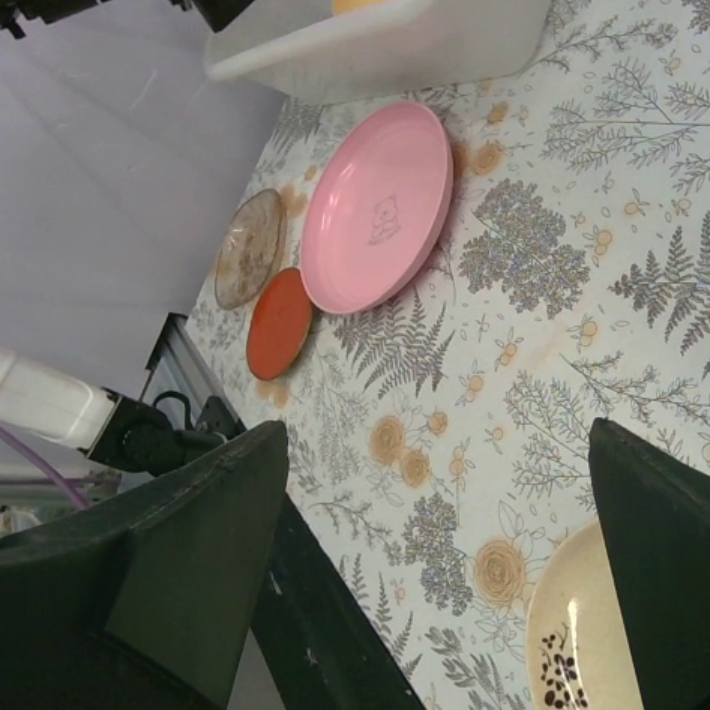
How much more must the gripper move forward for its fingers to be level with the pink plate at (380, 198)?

around 15.1 inches

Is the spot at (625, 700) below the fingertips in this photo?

yes

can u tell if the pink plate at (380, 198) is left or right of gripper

left

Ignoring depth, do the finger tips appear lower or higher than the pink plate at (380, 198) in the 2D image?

lower

